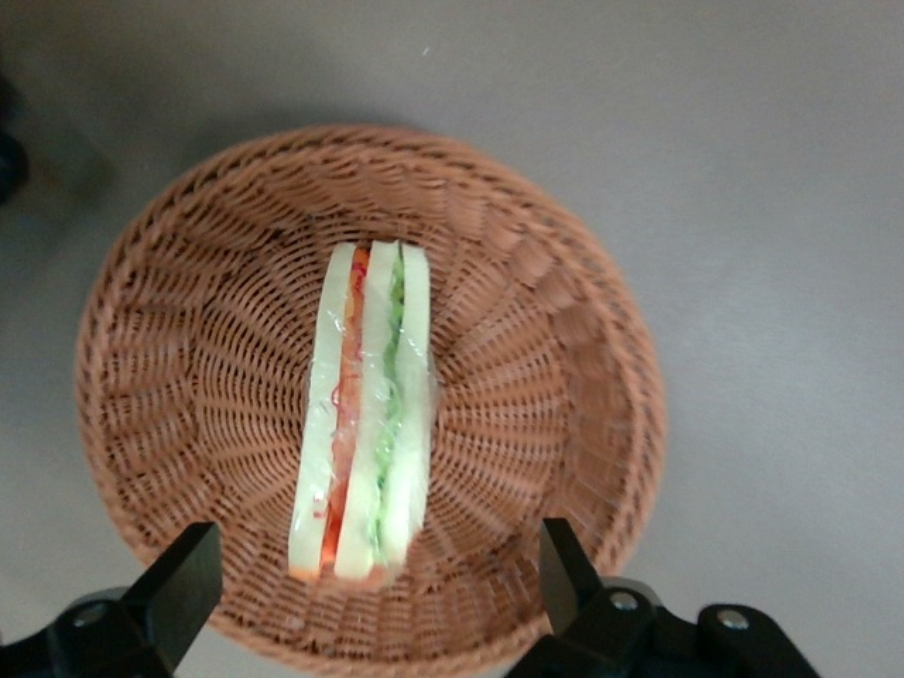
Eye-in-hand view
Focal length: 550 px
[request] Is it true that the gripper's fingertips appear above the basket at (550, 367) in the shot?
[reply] No
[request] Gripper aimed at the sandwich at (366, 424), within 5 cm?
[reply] Yes
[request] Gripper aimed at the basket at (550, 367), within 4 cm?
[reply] No
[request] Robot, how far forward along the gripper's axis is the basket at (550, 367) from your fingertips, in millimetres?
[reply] Around 136 mm
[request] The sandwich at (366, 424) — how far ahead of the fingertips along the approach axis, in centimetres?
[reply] Around 5.8 cm
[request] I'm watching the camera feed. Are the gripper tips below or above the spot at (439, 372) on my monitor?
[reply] Below
